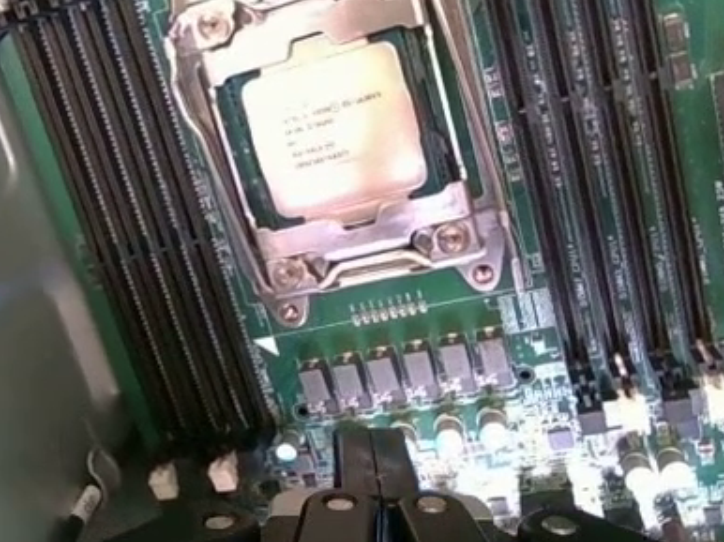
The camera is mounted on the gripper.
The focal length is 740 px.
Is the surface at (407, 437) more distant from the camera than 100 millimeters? yes
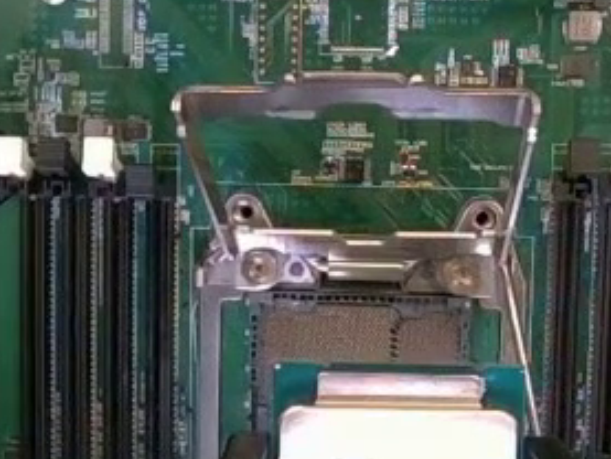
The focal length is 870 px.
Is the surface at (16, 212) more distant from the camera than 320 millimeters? no
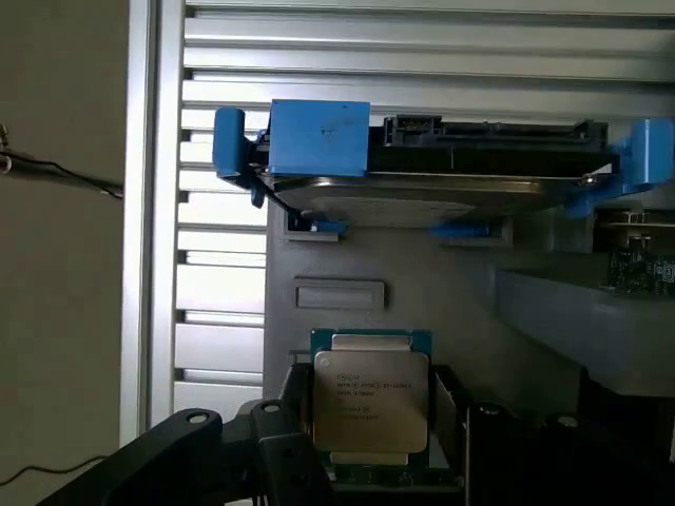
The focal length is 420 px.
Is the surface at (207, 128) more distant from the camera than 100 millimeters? yes
